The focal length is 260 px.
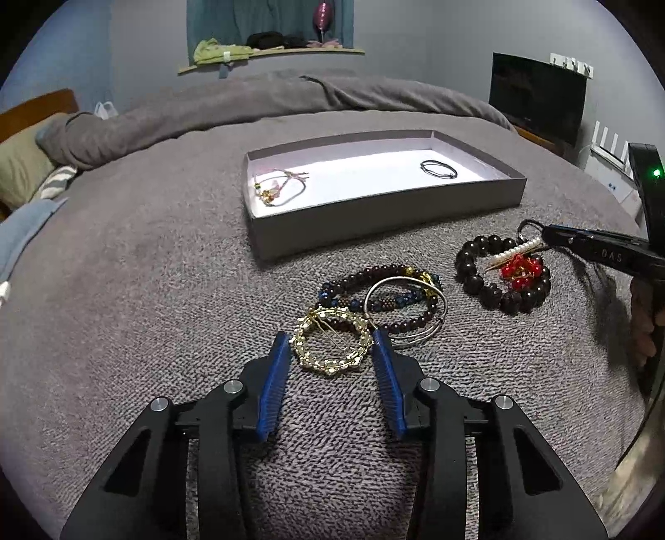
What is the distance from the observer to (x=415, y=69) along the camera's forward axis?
5.956ft

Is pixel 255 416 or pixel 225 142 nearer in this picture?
pixel 255 416

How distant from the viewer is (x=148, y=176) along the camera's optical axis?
365mm

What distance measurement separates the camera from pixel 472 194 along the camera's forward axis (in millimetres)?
199

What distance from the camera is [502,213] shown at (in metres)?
0.220

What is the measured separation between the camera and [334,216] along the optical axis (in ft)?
0.563

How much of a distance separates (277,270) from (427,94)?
857mm

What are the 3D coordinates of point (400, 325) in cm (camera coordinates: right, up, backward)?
(3.7, -2.7, -13.4)

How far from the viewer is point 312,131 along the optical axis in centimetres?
46.1

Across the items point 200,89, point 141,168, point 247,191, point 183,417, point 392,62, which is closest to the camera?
point 183,417

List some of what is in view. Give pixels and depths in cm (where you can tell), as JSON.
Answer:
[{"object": "silver bangle", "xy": [405, 309]}, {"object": "grey box", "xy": [374, 224], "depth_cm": 18.8}, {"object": "dark screen", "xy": [536, 95]}, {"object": "thin black bracelet", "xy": [439, 169]}, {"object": "pink cord bracelet", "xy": [281, 189]}, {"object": "gold ring-shaped hair clip", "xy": [331, 349]}]

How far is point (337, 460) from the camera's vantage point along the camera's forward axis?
0.082 m

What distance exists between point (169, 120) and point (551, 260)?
91.4cm

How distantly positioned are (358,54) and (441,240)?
96.39 inches

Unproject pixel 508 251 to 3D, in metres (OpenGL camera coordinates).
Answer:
(0.136, 0.018, -0.163)

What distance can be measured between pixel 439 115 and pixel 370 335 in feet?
2.724

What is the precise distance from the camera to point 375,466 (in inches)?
3.14

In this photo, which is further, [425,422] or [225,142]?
[225,142]
